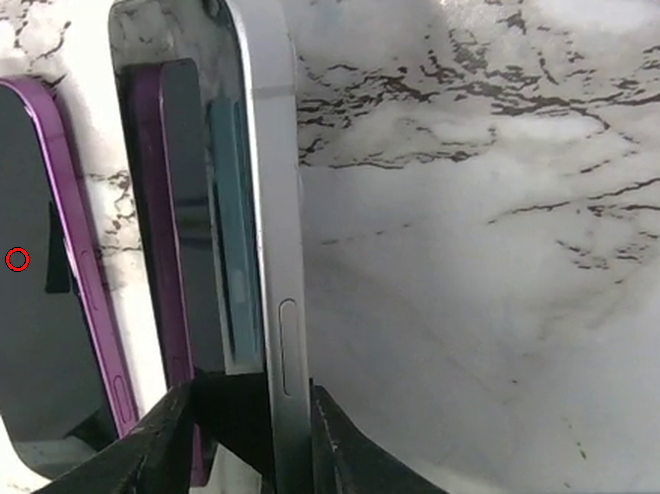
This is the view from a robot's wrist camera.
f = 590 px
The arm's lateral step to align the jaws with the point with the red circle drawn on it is 7.1 centimeters left.
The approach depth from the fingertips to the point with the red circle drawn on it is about 4.7 centimeters.
